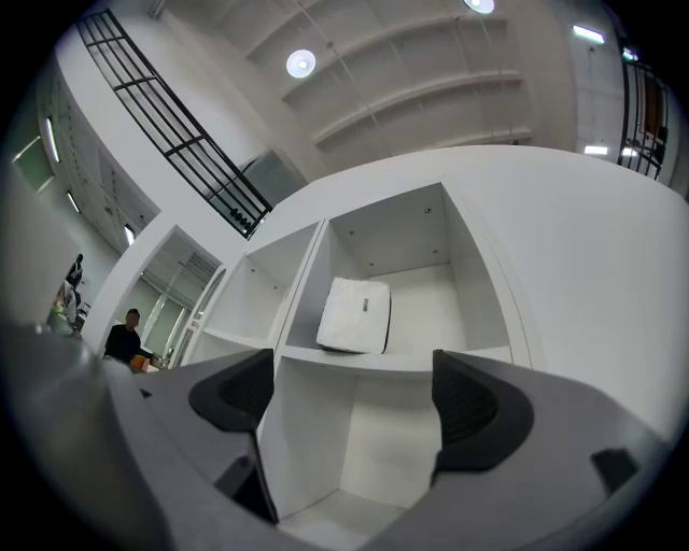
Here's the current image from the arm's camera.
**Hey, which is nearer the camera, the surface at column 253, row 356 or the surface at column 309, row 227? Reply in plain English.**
I'd say the surface at column 253, row 356.

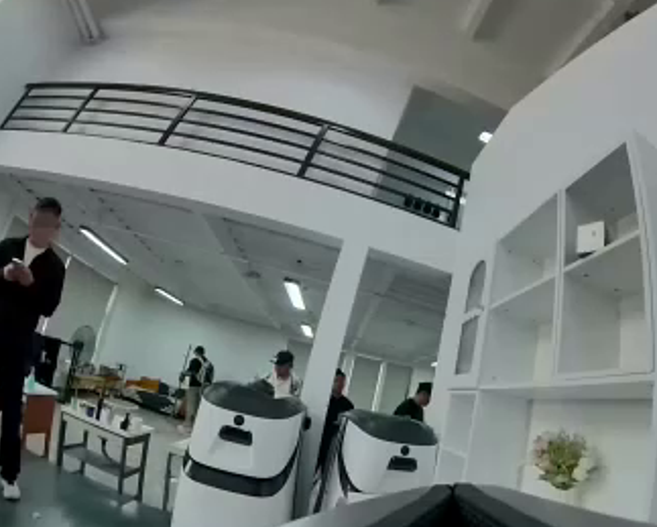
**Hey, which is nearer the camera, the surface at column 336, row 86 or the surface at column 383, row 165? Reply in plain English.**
I'd say the surface at column 383, row 165.

